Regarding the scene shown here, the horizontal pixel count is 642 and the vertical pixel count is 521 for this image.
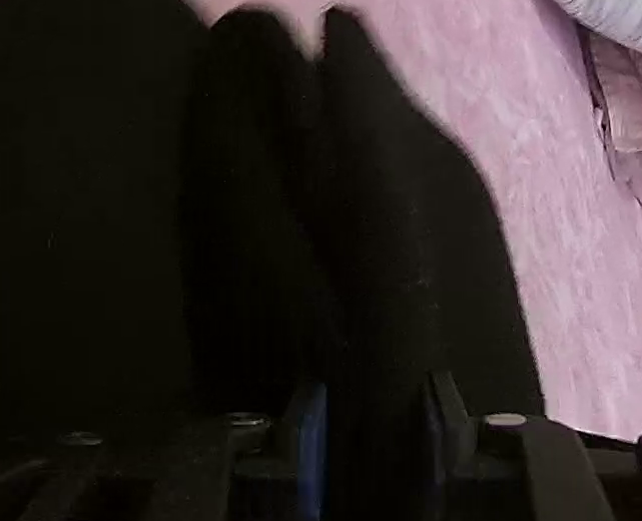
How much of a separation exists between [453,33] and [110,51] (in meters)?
0.397

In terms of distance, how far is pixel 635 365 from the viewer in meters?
0.749

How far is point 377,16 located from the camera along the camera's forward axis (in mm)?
416

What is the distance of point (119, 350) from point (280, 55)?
0.100 m

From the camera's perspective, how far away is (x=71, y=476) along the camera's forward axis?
85 mm

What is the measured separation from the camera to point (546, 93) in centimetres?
71.1

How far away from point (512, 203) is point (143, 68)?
1.289 feet

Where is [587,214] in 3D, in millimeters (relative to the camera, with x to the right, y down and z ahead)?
(279, -47, 743)

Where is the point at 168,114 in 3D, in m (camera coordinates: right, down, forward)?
(-0.041, -0.039, 0.193)

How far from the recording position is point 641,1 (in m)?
0.804

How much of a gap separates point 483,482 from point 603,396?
553 millimetres

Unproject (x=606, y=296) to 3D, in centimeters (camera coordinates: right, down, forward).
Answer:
(29.1, 4.0, 72.2)

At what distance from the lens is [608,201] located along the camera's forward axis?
86.4 cm

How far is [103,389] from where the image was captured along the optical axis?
16.2 cm

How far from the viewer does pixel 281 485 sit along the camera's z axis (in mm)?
95

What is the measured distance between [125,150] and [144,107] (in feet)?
0.049

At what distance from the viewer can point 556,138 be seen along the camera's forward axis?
2.289ft
